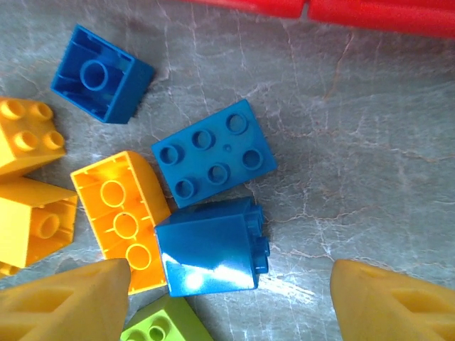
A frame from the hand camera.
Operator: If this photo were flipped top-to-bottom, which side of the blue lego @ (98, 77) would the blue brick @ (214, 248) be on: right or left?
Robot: right
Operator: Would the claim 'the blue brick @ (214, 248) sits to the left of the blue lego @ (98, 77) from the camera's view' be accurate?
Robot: no
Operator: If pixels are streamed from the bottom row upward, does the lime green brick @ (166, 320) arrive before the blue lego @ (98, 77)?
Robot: yes
